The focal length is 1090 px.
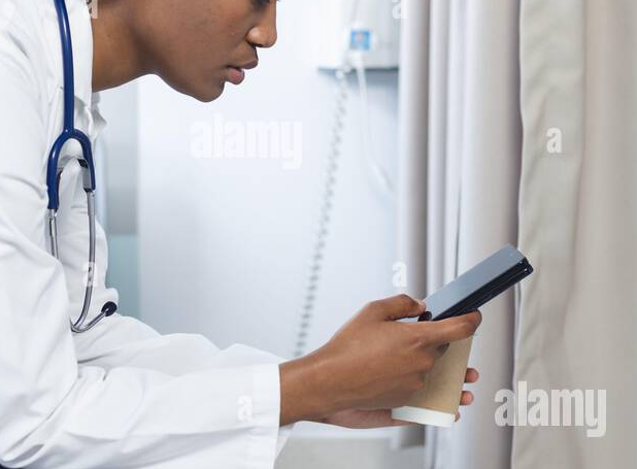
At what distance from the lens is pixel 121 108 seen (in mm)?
2063

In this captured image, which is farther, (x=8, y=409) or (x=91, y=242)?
(x=91, y=242)

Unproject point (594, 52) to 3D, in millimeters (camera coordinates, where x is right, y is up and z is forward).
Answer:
(367, 244, 1471)

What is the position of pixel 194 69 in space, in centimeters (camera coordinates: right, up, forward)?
(-13, 17, 108)

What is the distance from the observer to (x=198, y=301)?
215 cm

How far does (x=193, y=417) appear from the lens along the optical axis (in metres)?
0.92

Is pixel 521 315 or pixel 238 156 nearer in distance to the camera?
pixel 521 315

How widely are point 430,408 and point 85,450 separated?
1.12ft

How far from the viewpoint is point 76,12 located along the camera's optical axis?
1.01 m

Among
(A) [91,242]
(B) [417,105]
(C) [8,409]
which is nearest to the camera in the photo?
(C) [8,409]

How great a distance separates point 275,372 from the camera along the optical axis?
0.95 m

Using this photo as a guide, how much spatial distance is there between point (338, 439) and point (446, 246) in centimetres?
59

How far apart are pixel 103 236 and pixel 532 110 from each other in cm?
60

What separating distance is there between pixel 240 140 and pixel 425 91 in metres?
0.37

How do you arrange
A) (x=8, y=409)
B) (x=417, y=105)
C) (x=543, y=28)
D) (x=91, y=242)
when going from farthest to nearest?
(x=417, y=105)
(x=543, y=28)
(x=91, y=242)
(x=8, y=409)

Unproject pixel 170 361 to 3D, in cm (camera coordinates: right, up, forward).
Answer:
(-16, -13, 115)

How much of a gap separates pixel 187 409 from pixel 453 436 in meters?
0.84

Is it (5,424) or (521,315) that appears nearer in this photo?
(5,424)

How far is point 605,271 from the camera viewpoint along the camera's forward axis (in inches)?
58.8

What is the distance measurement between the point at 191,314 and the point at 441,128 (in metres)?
0.64

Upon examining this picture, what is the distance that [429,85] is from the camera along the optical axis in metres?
2.01

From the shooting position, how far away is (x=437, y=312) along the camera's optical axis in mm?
1038

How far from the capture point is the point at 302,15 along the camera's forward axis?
210cm
